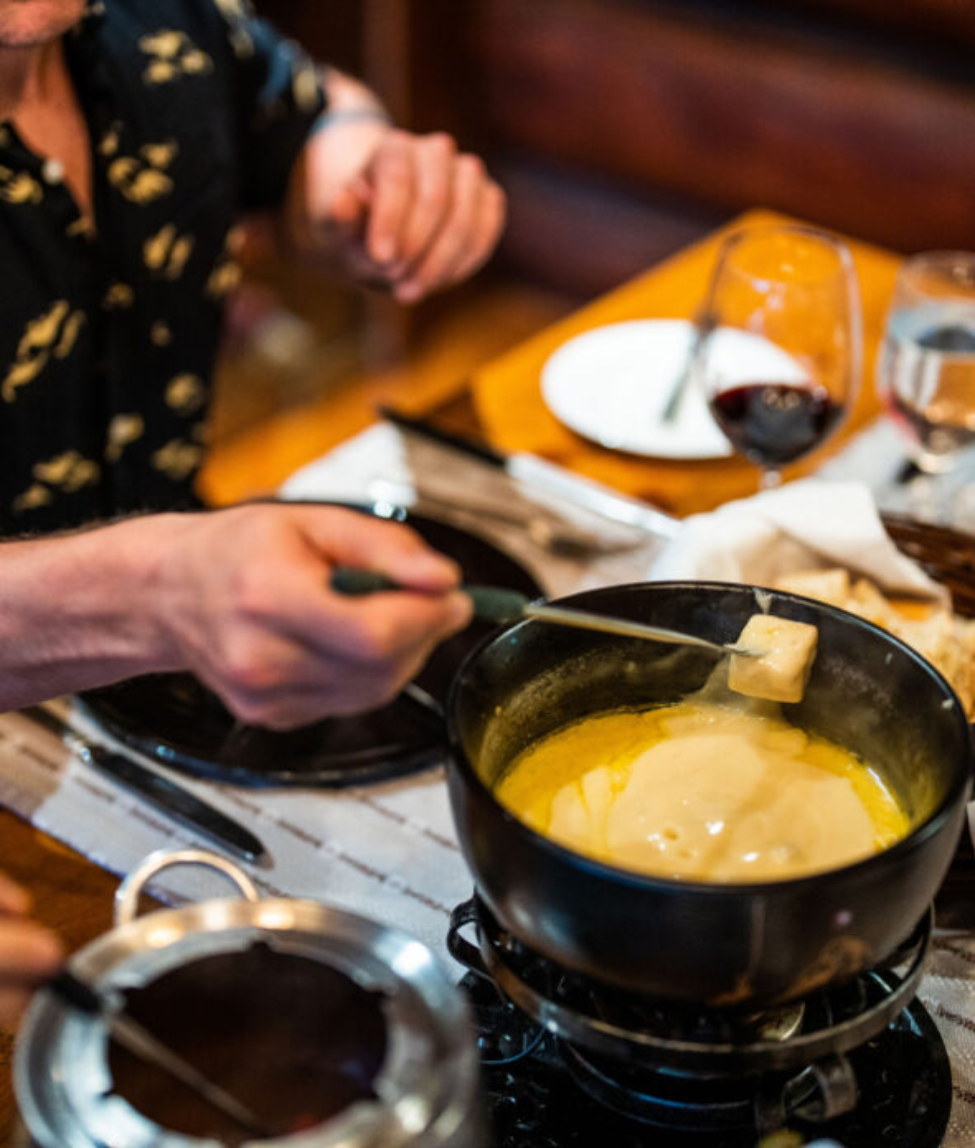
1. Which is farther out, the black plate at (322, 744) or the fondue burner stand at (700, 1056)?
the black plate
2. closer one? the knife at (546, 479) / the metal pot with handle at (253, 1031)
the metal pot with handle
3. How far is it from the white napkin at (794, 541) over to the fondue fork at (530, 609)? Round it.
12 in
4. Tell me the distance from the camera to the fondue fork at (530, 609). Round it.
37 in
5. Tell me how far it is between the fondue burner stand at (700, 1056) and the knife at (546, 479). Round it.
24 in
